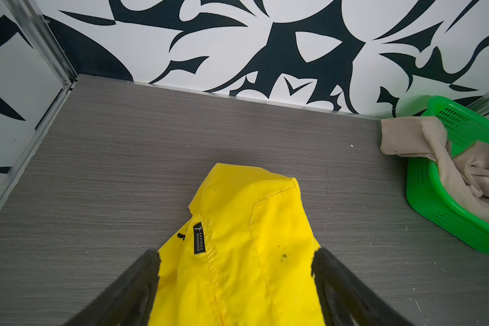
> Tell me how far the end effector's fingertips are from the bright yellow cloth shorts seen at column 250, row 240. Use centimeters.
13.7 centimeters.
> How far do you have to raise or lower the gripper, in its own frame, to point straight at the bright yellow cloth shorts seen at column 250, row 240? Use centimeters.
9.7 centimeters down.
